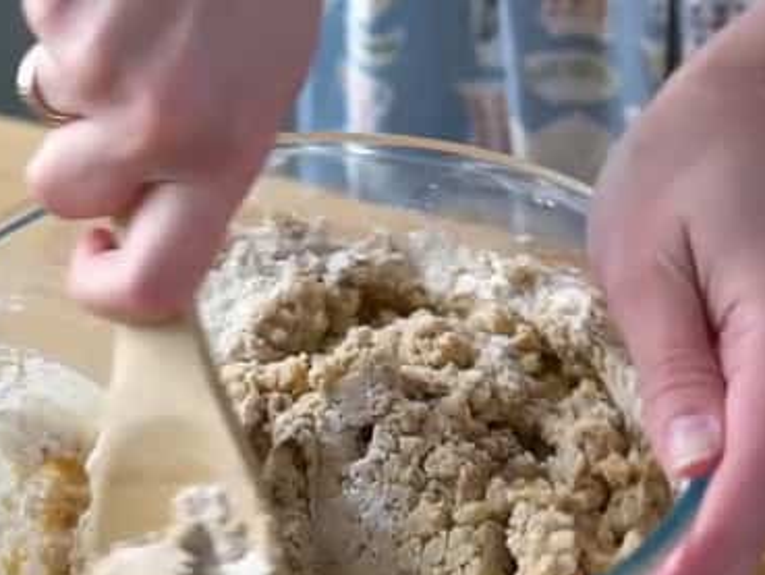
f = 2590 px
The vector from the spot at pixel 446,189 to the wooden spoon located at 164,436 has a length of 6.2 inches.
The scene depth at the wooden spoon is 30.4 inches.
From where the picture was taken, the spot at pixel 757,353 is about 29.1 inches away.
The picture puts the spot at pixel 446,189 at a depth of 34.3 inches.
The spot at pixel 88,123 lies at roughly 27.6 inches from the camera.
The camera sees the spot at pixel 171,380 at a depth of 29.8 inches.
